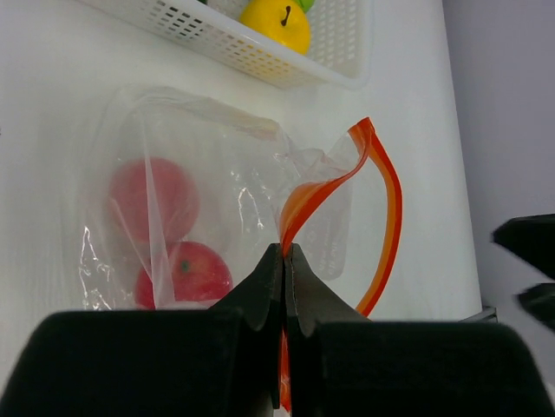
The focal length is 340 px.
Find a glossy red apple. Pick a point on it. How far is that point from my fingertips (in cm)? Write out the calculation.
Where the fingertips would meet: at (284, 252), depth ≈ 14.9 cm
Glossy red apple: at (178, 201), depth ≈ 33.0 cm
Forward = object depth - fingertip depth = 33.0 - 14.9 = 18.1 cm
Right of the fingertips ≈ -10.2 cm
Down from the fingertips ≈ -2.6 cm
Total distance = sqrt(forward^2 + right^2 + down^2) = sqrt(18.1^2 + (-10.2)^2 + (-2.6)^2) = 20.9 cm
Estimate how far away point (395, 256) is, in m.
0.526
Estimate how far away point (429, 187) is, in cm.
61.0
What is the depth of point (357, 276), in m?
0.472
